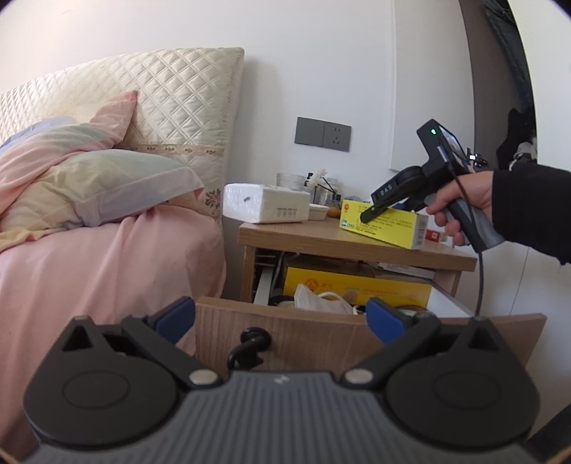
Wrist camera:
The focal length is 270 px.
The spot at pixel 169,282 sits 304mm from the camera.
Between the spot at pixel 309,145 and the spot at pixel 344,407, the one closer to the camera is the spot at pixel 344,407.
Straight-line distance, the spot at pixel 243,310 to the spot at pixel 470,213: 261mm.
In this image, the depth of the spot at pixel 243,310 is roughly 182mm.
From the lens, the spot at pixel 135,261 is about 260mm away.
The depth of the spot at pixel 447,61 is 669mm.
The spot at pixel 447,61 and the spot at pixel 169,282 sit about 1082mm from each other.
